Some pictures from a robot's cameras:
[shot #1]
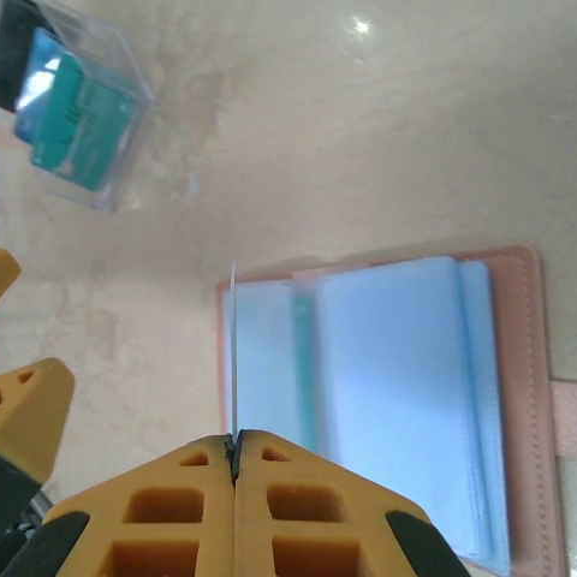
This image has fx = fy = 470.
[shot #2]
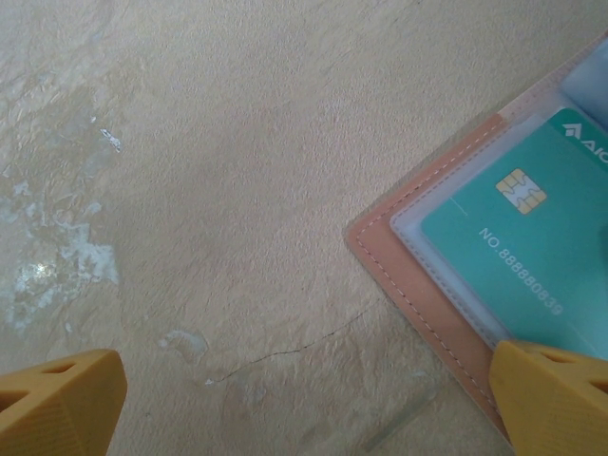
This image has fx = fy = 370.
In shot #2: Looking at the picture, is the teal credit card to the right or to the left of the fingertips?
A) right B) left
A
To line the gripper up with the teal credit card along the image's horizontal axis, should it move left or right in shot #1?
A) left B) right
A
